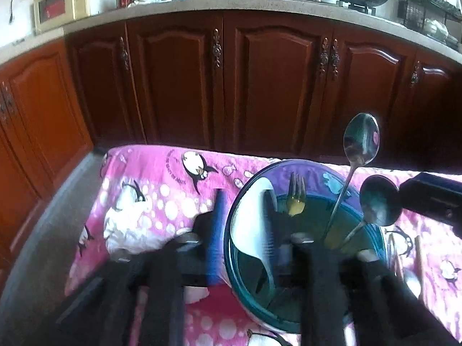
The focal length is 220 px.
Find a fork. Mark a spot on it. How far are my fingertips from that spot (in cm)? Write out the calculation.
Where the fingertips would meet: at (241, 202), depth ≈ 13.1 cm
Fork: at (297, 186), depth ≈ 16.1 cm
Ahead = object depth − fingertip depth = 16.1 − 13.1 = 3.0 cm
Right of the fingertips ≈ 4.2 cm
Down from the fingertips ≈ -0.4 cm
Total distance = √(ahead² + right² + down²) = √(3.0² + 4.2² + (-0.4)²) = 5.2 cm
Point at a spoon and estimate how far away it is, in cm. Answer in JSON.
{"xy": [361, 140], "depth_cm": 14.1}
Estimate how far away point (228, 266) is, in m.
0.119
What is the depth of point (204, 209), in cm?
27.3
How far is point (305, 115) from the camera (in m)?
0.898
